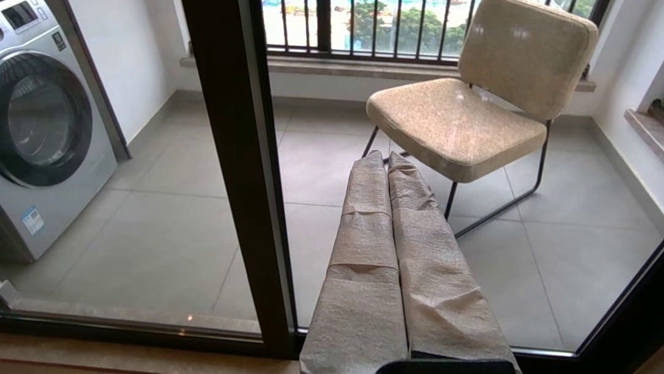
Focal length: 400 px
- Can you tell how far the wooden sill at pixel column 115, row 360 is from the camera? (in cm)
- 119.5 cm
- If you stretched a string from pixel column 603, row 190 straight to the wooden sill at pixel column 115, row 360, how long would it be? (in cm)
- 192.1 cm
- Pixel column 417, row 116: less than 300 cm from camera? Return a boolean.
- true
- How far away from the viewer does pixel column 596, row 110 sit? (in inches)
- 77.0 in
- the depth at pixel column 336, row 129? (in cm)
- 202.1 cm
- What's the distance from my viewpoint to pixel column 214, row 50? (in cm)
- 60.8 cm
